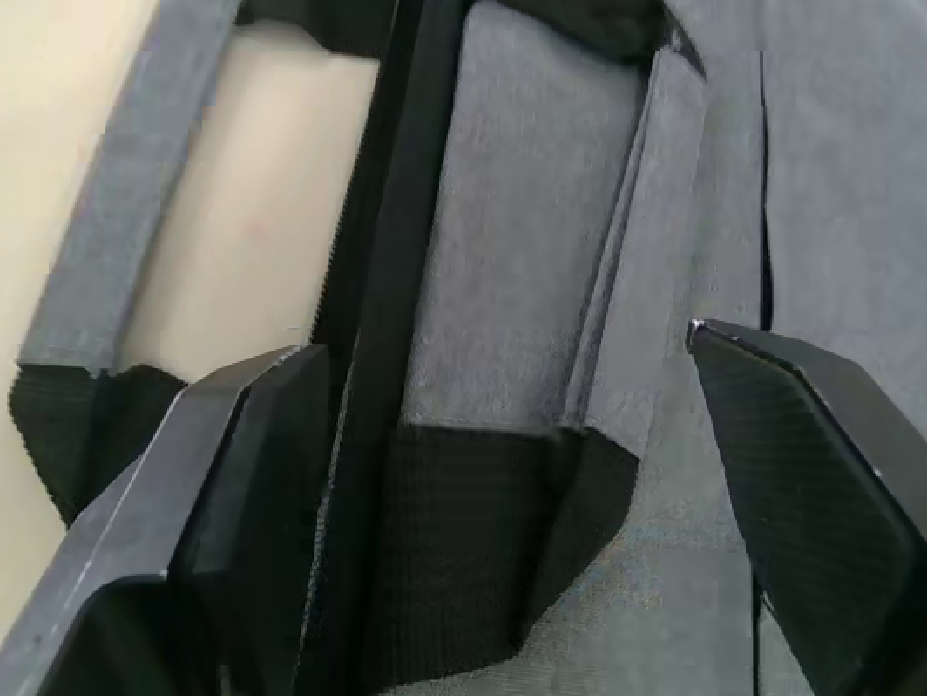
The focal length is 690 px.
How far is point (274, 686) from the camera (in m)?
0.066
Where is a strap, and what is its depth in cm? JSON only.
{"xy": [84, 419], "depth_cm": 10.8}
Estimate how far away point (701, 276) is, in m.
0.171
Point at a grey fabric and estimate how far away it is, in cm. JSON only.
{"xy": [77, 327], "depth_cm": 11.3}
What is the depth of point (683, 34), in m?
0.185
